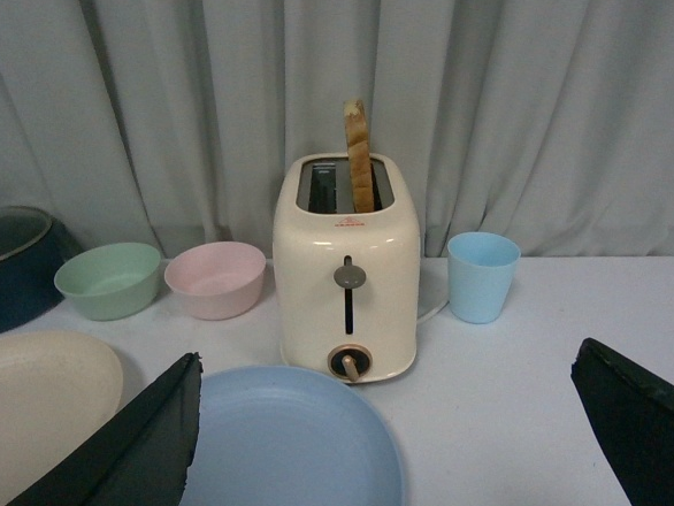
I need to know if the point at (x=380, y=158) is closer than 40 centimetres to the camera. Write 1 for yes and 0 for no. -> 0
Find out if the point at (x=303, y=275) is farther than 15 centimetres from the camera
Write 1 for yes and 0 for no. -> 1
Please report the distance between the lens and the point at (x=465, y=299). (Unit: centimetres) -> The point at (x=465, y=299) sits 50.3 centimetres from the camera.
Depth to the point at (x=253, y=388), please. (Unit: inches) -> Measured from the camera, the point at (x=253, y=388) is 16.6 inches away.
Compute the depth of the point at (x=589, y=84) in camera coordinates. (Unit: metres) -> The point at (x=589, y=84) sits 0.490 metres from the camera.
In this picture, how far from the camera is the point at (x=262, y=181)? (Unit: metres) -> The point at (x=262, y=181) sits 0.550 metres from the camera.
